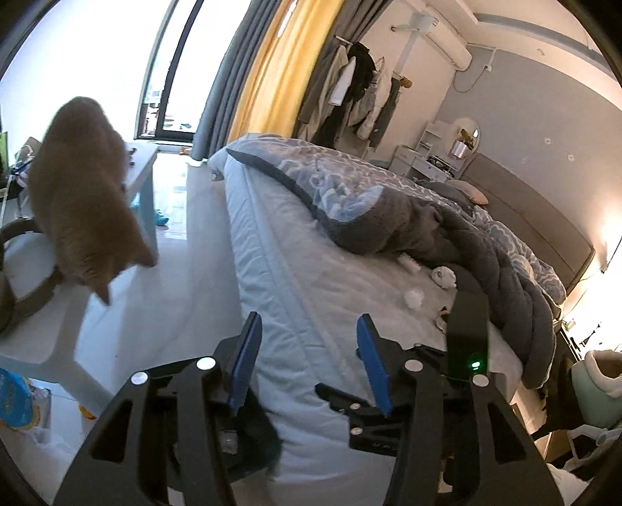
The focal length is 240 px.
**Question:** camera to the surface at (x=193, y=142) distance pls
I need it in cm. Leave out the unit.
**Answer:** 161.1

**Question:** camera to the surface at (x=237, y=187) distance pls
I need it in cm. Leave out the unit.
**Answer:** 81.9

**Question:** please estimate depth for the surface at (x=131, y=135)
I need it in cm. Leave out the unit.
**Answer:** 145.9

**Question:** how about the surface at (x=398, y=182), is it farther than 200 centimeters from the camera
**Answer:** no

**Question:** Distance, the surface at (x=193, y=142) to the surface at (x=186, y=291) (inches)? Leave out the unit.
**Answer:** 56.5

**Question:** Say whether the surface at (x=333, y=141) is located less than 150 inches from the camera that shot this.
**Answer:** yes

